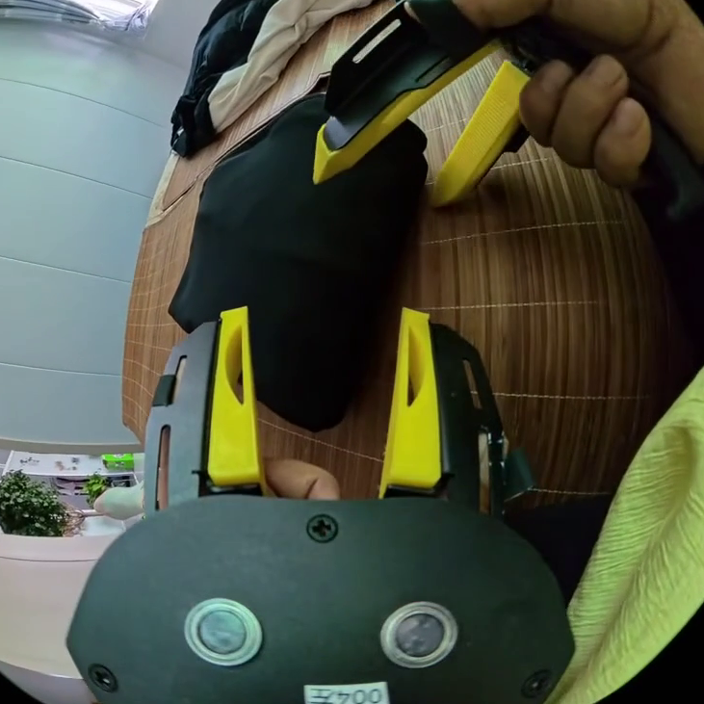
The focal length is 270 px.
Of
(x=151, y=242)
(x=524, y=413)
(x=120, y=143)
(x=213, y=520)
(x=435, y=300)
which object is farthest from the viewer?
(x=120, y=143)

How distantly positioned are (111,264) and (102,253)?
0.085 metres

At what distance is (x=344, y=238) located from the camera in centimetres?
17.8

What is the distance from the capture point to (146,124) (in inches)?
41.18

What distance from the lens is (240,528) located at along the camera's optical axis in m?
0.048

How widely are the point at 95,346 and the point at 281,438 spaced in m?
1.572

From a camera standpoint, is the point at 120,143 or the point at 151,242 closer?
the point at 151,242

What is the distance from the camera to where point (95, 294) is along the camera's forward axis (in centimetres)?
107.3

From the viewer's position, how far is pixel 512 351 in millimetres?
179

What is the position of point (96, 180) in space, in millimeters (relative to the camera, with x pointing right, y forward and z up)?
(-1508, 927, 975)

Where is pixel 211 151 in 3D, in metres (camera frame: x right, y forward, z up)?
(-0.366, 0.528, 0.524)

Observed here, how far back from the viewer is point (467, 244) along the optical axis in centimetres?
19.5

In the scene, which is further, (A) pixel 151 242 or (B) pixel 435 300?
(A) pixel 151 242

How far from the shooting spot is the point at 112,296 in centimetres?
115.4

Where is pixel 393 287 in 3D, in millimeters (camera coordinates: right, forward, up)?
(37, 233, 56)

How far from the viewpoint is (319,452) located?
0.273 metres

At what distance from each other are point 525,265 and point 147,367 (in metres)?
0.888

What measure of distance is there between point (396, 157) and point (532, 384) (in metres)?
0.190

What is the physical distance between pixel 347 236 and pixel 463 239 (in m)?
0.096

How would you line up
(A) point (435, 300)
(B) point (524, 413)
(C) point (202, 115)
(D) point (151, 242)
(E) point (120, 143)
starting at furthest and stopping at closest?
(E) point (120, 143) > (D) point (151, 242) > (C) point (202, 115) > (A) point (435, 300) > (B) point (524, 413)

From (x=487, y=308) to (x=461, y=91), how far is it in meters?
0.224

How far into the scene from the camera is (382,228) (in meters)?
0.184

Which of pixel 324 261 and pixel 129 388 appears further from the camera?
pixel 129 388
